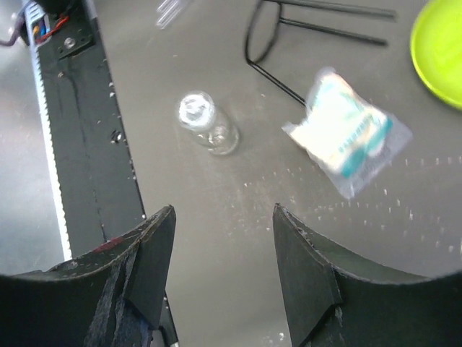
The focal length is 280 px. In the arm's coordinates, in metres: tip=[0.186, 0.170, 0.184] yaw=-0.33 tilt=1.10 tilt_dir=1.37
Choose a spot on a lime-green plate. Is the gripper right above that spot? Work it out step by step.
Lime-green plate: at (437, 30)
Where the gripper would land: (264, 226)
Offset right in the image: about 0.193 m
Offset up in the image: about 0.204 m
Image right, in the arm's axes = (cos(yaw), sin(yaw)) = (cos(-0.33), sin(-0.33)) = (0.946, -0.324)
Image up, in the arm's axes = (-sin(yaw), cos(yaw)) = (0.324, 0.946)
Move = offset right * image right + offset up * image up = 0.193 * (0.946, -0.324) + 0.204 * (0.324, 0.946) = (0.249, 0.130) m
Goal = tip + move = (0.186, 0.170) + (0.249, 0.130) = (0.435, 0.300) m
Distance to move = sqrt(0.249^2 + 0.130^2) = 0.281 m
Lined up (within 0.02 m)? 0.281 >= 0.02, so no
